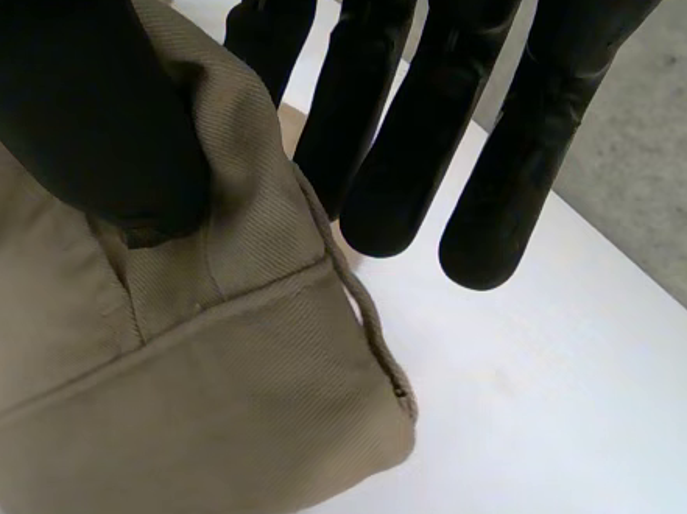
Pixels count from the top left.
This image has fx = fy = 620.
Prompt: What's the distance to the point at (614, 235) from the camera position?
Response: 626 millimetres

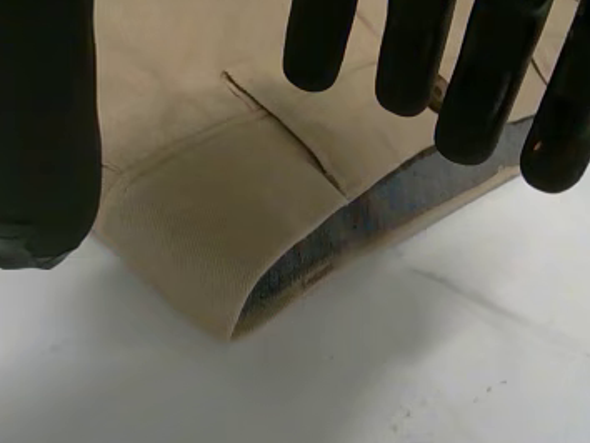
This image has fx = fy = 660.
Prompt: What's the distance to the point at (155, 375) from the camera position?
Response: 150 millimetres

